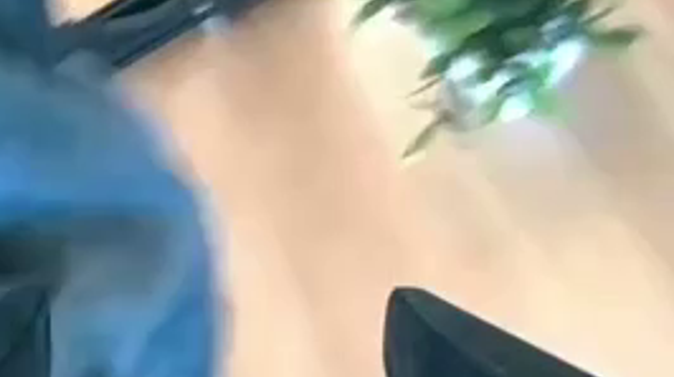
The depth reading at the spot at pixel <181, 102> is 708 mm.
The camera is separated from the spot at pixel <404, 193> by 580 mm.
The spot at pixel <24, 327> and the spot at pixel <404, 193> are 502 mm apart.
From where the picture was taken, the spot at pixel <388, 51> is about 655 mm away.
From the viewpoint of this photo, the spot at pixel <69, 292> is 121 mm away.
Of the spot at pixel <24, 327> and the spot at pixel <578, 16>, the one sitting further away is the spot at pixel <578, 16>.
